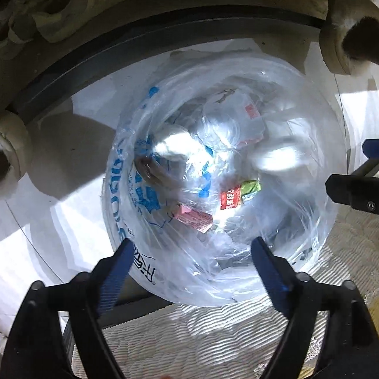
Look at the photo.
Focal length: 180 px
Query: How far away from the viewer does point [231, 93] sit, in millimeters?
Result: It's about 174 millimeters away.
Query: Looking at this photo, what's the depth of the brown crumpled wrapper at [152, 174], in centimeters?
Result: It's 24.1 centimeters away.
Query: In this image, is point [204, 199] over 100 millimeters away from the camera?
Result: yes
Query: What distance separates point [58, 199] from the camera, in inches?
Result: Point [58, 199] sits about 9.9 inches away.
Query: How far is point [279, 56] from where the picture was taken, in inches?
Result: About 8.8 inches.
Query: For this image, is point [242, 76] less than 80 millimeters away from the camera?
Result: no
